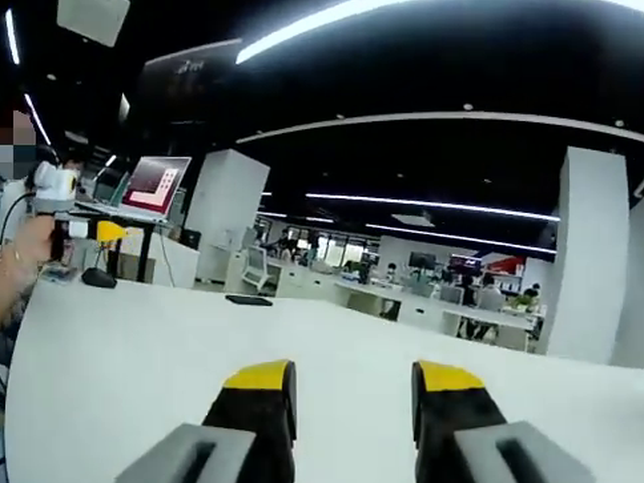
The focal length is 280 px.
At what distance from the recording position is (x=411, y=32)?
145.8cm

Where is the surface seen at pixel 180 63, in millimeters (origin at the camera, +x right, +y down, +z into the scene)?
(-575, -682, 832)

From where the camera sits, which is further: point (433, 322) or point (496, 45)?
point (433, 322)

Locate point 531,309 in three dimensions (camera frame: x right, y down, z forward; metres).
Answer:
(2.996, 1.002, 3.160)

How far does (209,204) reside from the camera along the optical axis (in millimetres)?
3993

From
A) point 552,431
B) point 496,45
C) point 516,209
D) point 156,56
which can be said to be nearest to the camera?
point 552,431

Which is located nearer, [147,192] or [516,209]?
[147,192]

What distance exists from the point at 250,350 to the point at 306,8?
213.3 cm

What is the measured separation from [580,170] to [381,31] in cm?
197.0

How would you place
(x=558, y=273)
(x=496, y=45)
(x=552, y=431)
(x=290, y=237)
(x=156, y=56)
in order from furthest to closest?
(x=290, y=237) > (x=156, y=56) > (x=558, y=273) > (x=496, y=45) > (x=552, y=431)

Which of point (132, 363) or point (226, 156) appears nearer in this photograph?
point (132, 363)

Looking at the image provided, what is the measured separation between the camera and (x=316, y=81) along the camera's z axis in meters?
2.343

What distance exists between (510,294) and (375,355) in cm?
392.1

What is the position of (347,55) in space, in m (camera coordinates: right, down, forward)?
(0.165, -1.494, 1.896)

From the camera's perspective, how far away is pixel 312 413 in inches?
11.32

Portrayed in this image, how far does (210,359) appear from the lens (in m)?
0.365

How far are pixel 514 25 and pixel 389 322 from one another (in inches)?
72.96

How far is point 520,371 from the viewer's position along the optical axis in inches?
20.53

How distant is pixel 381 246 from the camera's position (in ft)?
13.560

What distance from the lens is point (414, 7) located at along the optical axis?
123.7cm

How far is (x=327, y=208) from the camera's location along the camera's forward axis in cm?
445.9

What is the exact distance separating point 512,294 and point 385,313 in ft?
6.745

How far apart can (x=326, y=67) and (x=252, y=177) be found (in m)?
2.564
